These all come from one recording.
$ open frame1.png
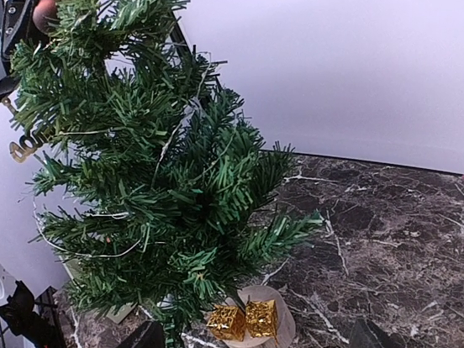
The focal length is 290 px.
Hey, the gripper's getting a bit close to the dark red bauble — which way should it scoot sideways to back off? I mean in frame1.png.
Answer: Right.
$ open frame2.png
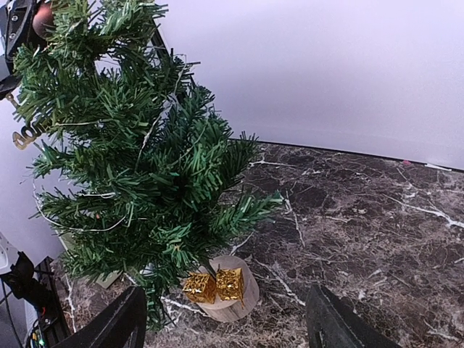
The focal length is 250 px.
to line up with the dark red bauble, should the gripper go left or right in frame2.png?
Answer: Left.
